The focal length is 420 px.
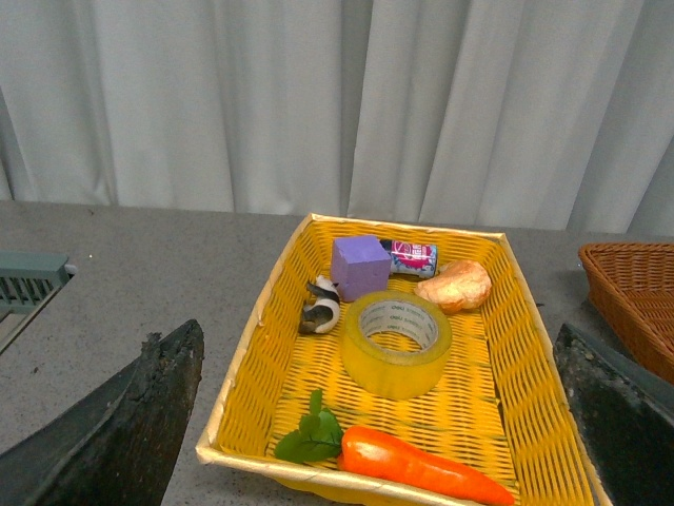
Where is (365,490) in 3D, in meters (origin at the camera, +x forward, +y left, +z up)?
(0.278, -0.020, -0.154)

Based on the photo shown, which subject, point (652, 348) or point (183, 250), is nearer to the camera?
point (652, 348)

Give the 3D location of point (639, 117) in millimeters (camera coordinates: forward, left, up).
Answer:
(646, -471, 220)

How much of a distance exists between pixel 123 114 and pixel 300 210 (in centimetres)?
31.6

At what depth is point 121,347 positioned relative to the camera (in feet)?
1.53

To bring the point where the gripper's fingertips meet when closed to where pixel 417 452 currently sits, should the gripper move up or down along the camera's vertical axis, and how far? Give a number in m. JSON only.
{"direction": "down", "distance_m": 0.138}

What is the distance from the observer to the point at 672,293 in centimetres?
57.3

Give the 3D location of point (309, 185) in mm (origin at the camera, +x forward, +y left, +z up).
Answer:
(706, 46, 124)

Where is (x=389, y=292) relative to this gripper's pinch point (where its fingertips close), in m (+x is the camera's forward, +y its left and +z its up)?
(0.375, -0.049, -0.019)

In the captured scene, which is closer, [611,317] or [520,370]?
[520,370]

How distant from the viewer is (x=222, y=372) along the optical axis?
0.44 meters

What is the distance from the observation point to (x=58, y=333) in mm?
481

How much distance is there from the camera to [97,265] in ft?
1.95

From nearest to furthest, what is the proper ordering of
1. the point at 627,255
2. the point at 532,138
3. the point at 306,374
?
the point at 306,374 < the point at 627,255 < the point at 532,138

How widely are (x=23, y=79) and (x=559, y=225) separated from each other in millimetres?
896

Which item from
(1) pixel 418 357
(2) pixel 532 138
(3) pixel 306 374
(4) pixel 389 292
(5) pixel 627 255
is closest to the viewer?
(1) pixel 418 357

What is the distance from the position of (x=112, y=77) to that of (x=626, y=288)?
79.9 centimetres

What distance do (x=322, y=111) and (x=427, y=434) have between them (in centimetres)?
46.8

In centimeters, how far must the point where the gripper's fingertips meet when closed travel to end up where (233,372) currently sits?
27.6

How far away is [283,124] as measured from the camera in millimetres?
659

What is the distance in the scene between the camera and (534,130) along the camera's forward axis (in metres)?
0.65

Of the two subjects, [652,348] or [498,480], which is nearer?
[498,480]

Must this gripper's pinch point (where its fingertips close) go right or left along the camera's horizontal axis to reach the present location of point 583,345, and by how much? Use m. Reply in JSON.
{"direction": "right", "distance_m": 0.043}

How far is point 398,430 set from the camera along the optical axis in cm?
38.8

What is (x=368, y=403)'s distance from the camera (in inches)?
16.22

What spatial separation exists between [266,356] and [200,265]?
0.25 metres

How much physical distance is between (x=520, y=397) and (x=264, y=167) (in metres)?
0.51
